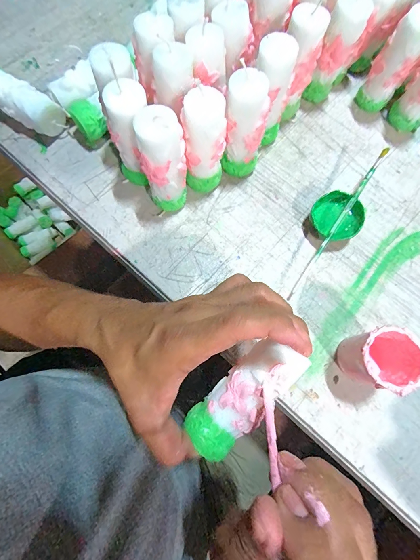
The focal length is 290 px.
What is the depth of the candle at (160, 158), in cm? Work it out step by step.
Endpoints: (153, 104), (172, 212)
Actual size ≈ 10.8 cm
Apparent size = √((172 − 153)² + (212 − 104)²) = 110 px
Distance from the camera = focal length × actual size / apparent size = 290 × 10.8 / 110 = 28.5 cm
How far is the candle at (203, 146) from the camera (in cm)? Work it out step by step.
Endpoints: (202, 85), (202, 193)
Actual size ≈ 10.9 cm
Apparent size = 193 − 85 = 108 px
Distance from the camera = focal length × actual size / apparent size = 290 × 10.9 / 108 = 29.3 cm
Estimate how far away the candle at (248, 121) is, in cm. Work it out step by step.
Endpoints: (250, 67), (242, 177)
Actual size ≈ 11.6 cm
Apparent size = √((250 − 242)² + (177 − 67)²) = 110 px
Distance from the camera = focal length × actual size / apparent size = 290 × 11.6 / 110 = 30.6 cm
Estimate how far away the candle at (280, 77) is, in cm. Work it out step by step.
Endpoints: (287, 33), (262, 146)
Actual size ≈ 12.7 cm
Apparent size = √((287 − 262)² + (146 − 33)²) = 116 px
Distance from the camera = focal length × actual size / apparent size = 290 × 12.7 / 116 = 31.8 cm
